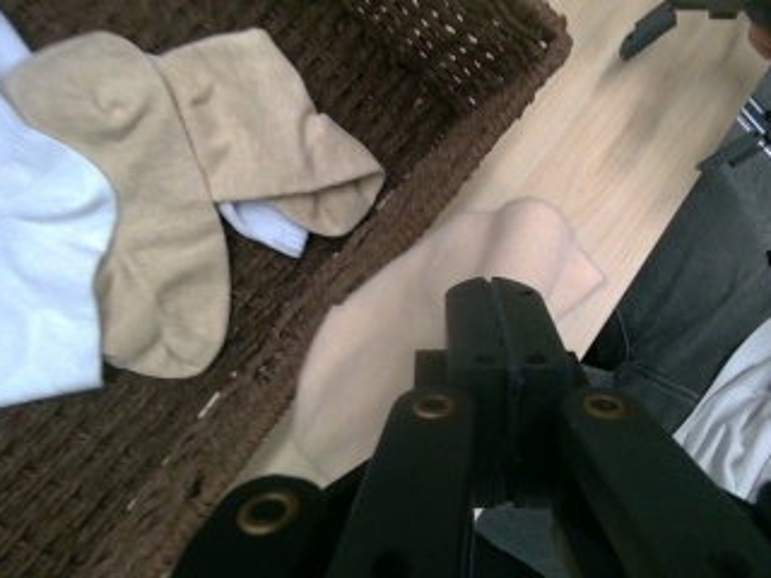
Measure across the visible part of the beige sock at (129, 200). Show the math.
Real span ≈ 16.3 cm
Edge pixels: (70, 41), (194, 373)
Span in pixels = √((194 − 70)² + (373 − 41)²) = 354 px
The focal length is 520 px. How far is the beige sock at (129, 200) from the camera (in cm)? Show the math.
Depth = focal length × real span ÷ span in pixels = 520 × 16.3 ÷ 354 = 23.9 cm
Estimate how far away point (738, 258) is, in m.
0.481
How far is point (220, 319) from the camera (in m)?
0.268
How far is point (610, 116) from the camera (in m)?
0.375
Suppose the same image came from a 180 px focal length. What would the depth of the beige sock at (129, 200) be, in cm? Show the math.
Depth = focal length × real span ÷ span in pixels = 180 × 16.3 ÷ 354 = 8.3 cm
